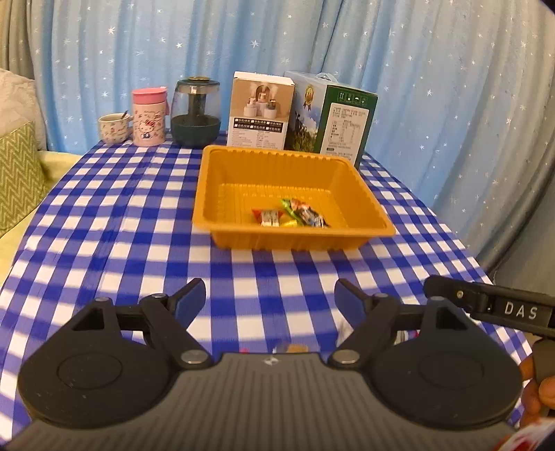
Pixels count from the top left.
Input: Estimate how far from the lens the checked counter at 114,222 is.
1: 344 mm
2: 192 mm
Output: 1: 344 mm
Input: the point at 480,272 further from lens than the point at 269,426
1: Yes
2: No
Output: 1: Yes
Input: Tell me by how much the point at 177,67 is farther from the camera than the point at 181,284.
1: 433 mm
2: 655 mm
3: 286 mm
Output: 1: 433 mm
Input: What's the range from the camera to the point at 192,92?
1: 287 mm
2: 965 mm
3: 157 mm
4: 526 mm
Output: 4: 526 mm
